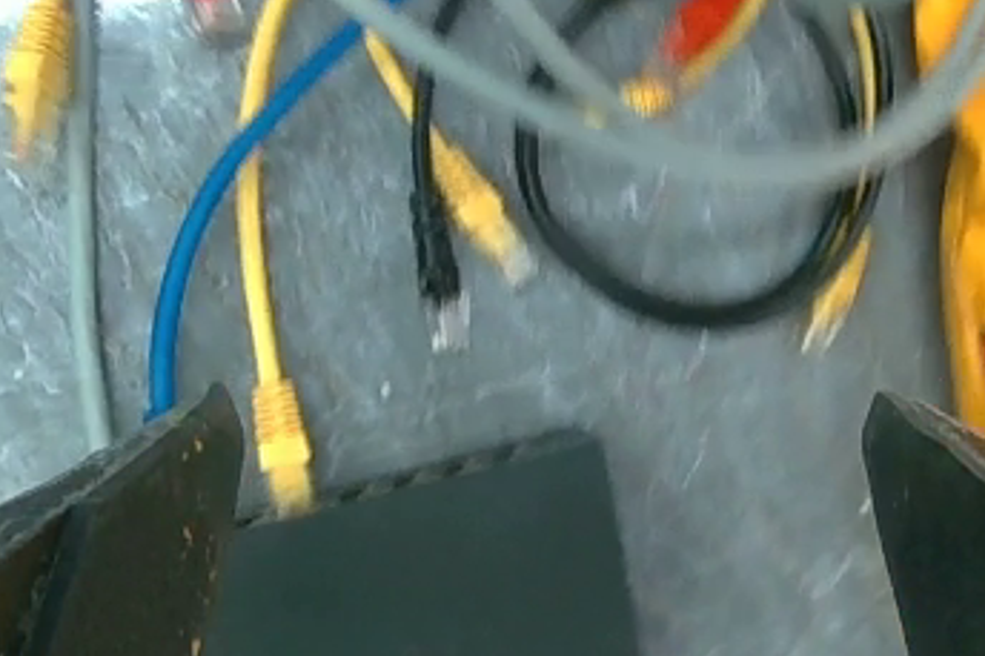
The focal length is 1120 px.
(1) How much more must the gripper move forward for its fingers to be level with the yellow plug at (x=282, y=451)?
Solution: 7.7 centimetres
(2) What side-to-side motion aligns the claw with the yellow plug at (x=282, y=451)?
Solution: 7.4 centimetres left
